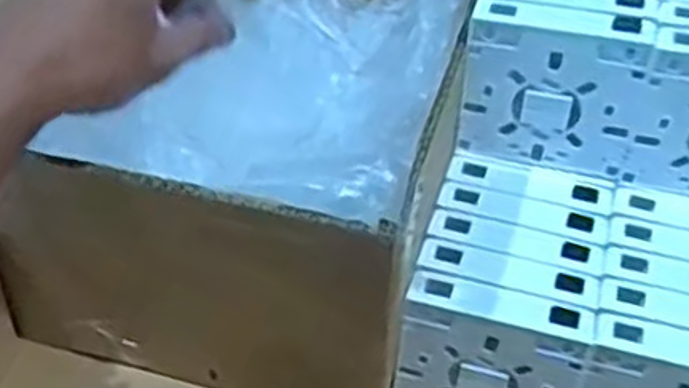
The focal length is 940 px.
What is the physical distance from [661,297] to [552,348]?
57 millimetres

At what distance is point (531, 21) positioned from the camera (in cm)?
45.9

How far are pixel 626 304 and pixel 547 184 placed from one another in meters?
0.082

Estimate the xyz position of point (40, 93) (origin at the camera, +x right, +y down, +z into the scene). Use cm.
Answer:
(-11.1, -3.7, 33.4)

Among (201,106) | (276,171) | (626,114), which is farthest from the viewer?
(201,106)

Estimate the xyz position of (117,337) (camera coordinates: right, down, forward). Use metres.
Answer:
(-0.123, 0.078, 0.501)

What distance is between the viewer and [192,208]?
408 millimetres

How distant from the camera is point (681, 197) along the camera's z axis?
19.65 inches

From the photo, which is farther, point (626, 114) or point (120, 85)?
point (626, 114)

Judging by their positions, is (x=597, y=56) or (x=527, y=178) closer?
(x=597, y=56)

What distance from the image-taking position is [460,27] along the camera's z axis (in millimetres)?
472

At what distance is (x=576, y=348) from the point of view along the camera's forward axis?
438 millimetres

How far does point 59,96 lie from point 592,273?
0.263 metres

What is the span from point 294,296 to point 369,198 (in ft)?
0.186

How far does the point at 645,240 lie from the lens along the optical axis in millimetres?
477

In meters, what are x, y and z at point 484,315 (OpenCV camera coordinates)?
(0.064, 0.056, 0.443)

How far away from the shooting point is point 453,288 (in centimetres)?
44.8

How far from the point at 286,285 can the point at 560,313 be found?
12.7 centimetres

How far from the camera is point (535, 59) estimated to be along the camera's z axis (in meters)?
0.467

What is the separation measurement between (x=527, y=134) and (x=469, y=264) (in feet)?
0.274

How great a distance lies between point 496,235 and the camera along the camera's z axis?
47.6cm

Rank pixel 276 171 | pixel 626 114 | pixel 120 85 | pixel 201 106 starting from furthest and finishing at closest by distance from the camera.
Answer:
pixel 201 106 > pixel 626 114 > pixel 276 171 > pixel 120 85

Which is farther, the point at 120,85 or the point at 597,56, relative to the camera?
the point at 597,56
